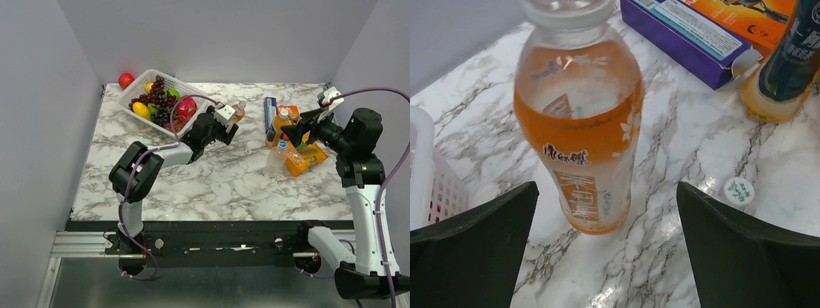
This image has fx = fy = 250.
> Now determine: the marble at pixel [680, 128] or the loose white cap at pixel [739, 190], which is farther from the camera?
In terms of distance to the camera, between the marble at pixel [680, 128] and the loose white cap at pixel [739, 190] the larger belongs to the marble.
> How far away does the spot at pixel [803, 123] sit from the point where this was shot?
The spot at pixel [803, 123] lies at roughly 27.5 cm from the camera.
> Estimate the distance from the camera to the spot at pixel [678, 11].
The spot at pixel [678, 11] sits 31.8 cm from the camera.
> How far is the spot at pixel [450, 47] from where the picture was taken?
Relative to the camera, the spot at pixel [450, 47] sits at a depth of 37.0 cm.
> Which one is more in the foreground, the spot at pixel [622, 259] or the spot at pixel [500, 118]?
Comparing the spot at pixel [622, 259] and the spot at pixel [500, 118], the smaller distance from the camera belongs to the spot at pixel [622, 259].
> Depth of the spot at pixel [732, 216] from the viewer?
From the viewpoint of this photo, the spot at pixel [732, 216] is 9.3 cm away.
> What's the straight distance from the marble at pixel [680, 128] over to the spot at pixel [500, 118]?
Measured point to point, the marble at pixel [680, 128] and the spot at pixel [500, 118] are 23.1 cm apart.
